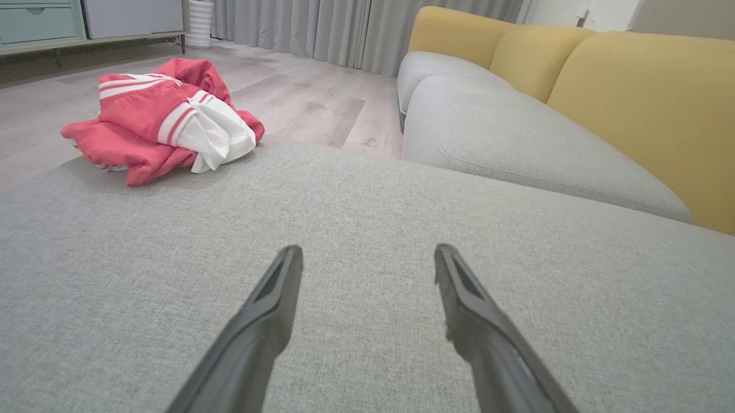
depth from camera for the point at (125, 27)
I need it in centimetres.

196.3 centimetres, roughly.

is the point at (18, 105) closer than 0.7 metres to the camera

No

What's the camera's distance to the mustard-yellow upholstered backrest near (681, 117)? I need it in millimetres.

It's 804 millimetres away.

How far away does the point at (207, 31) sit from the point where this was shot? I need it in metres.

About 2.892 metres.

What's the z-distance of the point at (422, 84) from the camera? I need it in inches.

Approximately 56.6 inches.

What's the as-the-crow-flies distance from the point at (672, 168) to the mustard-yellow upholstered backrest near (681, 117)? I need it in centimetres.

About 13.0 centimetres apart.

